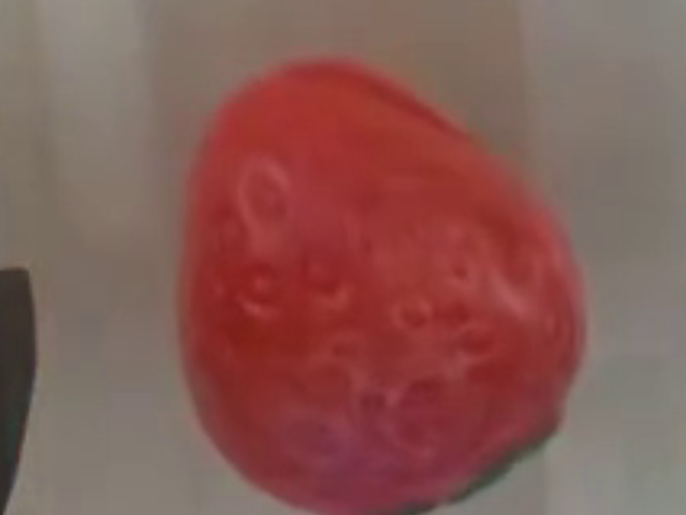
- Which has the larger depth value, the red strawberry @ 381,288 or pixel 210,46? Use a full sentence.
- Out of the red strawberry @ 381,288 and pixel 210,46, the one further from the camera is pixel 210,46.
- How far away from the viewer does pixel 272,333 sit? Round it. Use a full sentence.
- The distance from the camera to pixel 272,333 is 10 cm.
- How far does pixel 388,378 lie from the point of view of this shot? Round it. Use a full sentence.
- Relative to the camera, pixel 388,378 sits at a depth of 10 cm.
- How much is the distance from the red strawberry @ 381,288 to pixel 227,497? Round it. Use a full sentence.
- The distance separating the red strawberry @ 381,288 and pixel 227,497 is roughly 6 cm.
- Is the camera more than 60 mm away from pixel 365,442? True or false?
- True
